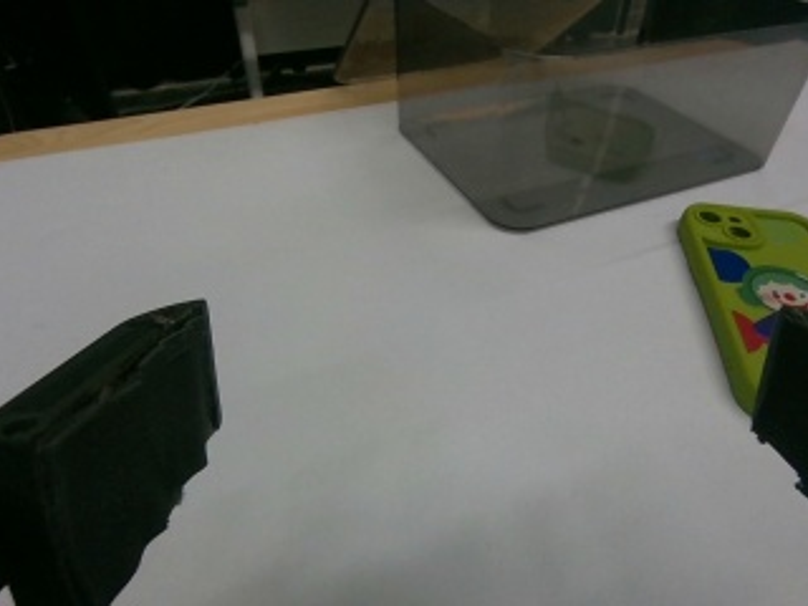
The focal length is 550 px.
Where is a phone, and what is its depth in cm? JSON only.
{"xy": [766, 266], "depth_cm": 28.2}
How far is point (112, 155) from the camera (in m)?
0.37
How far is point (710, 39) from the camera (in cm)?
28.1
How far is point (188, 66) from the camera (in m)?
1.63
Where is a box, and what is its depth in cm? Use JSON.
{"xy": [584, 107], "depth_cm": 27.3}
